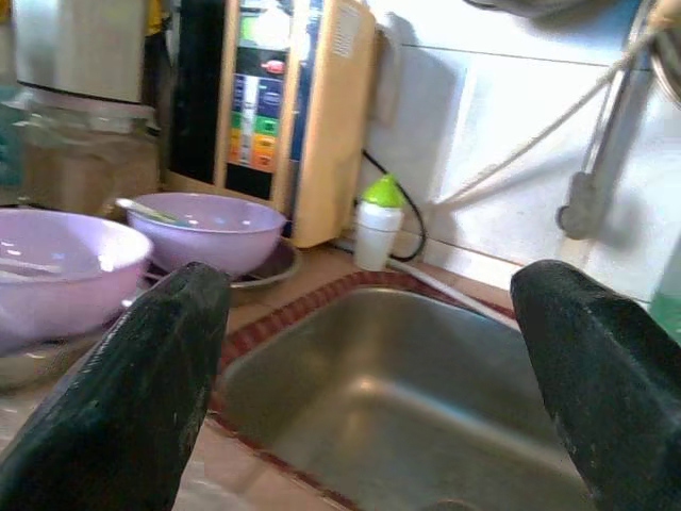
Is the point at (126, 285) farther from the camera than the point at (260, 293)? Reply YES or NO. Answer: NO
For this image, determine the depth of the point at (282, 210). In meters, please. Reply in plain English. Answer: The distance from the camera to the point at (282, 210) comes out to 0.492 meters.
how far the point at (282, 210) from the point at (131, 289)
In meters, please. Reply in plain English. Answer: The vector from the point at (282, 210) to the point at (131, 289) has a length of 0.237 meters.
What's the distance from my viewpoint to the point at (552, 77)? In meters, please. Reply in plain English. Answer: From the look of it, the point at (552, 77) is 0.486 meters from the camera.
How far from the camera would you say the point at (278, 287) is? In meters, please. Reply in plain English. Answer: From the viewpoint of this photo, the point at (278, 287) is 0.423 meters away.
Which one is more distant from the lens: the point at (131, 289) or the point at (449, 99)? Reply in plain English. Answer: Of the point at (131, 289) and the point at (449, 99), the one with the larger depth is the point at (449, 99).
